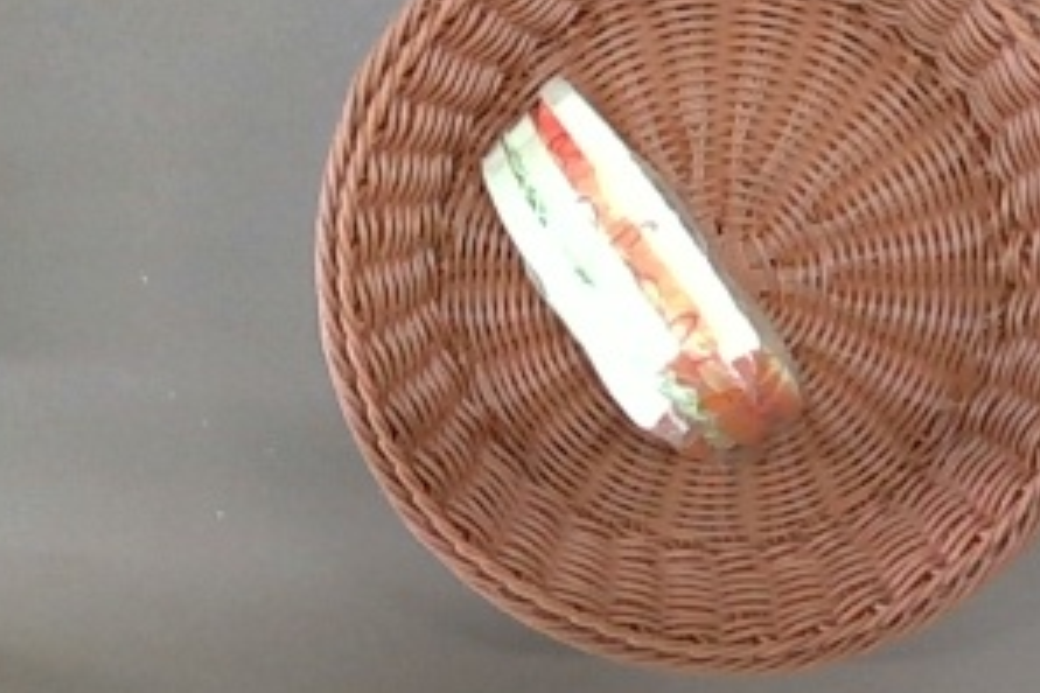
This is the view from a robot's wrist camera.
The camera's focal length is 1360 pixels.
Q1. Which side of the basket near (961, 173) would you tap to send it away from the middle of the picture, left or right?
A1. left

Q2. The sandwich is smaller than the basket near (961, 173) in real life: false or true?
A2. true

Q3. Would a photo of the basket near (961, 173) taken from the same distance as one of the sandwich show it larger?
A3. yes

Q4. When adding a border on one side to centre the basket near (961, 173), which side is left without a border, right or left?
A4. left

